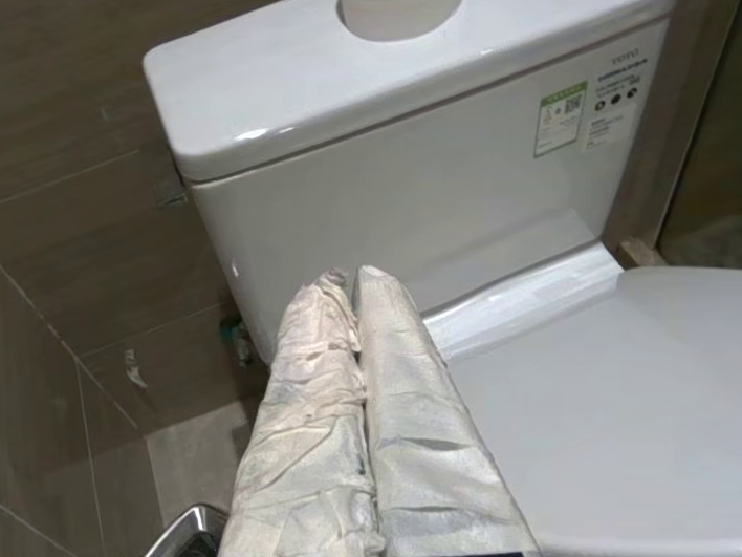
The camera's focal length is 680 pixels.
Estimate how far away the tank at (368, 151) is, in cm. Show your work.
Physical size ≈ 40.5 cm
Opposite edges: (200, 213), (662, 45)
Apparent size = sqrt((662 - 200)^2 + (213 - 45)^2) = 492 px
Distance from the camera = focal length * physical size / apparent size = 680 * 40.5 / 492 = 56.0 cm
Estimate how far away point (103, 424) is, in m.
1.050
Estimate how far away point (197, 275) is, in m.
0.969
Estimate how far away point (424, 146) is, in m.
0.554
